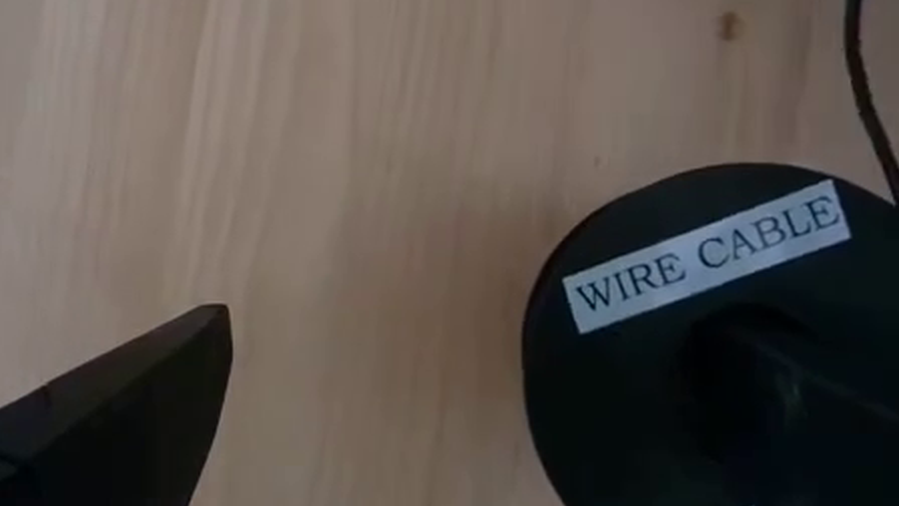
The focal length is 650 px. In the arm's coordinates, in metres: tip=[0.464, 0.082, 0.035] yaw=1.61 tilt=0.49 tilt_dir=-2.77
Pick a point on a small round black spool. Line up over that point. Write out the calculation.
Small round black spool: pixel (879, 296)
Where the gripper would land: (477, 328)
Gap right in the picture ≈ 0.061 m
Gap up in the picture ≈ 0.007 m
Picture right, in the arm's axes = (cos(yaw), sin(yaw)) = (cos(1.61), sin(1.61)) = (-0.039, 0.999)
Picture up, in the arm's axes = (-sin(yaw), cos(yaw)) = (-0.999, -0.039)
Move = gap right × picture right + gap up × picture up = 0.061 × (-0.039, 0.999) + 0.007 × (-0.999, -0.039) = (-0.009, 0.061) m
Goal = tip + move = (0.464, 0.082) + (-0.009, 0.061) = (0.455, 0.143) m
Distance to move = √((-0.009)² + 0.061²) = 0.062 m
Lined up before moving (within 0.02 m)? 0.062 ≥ 0.02, so no
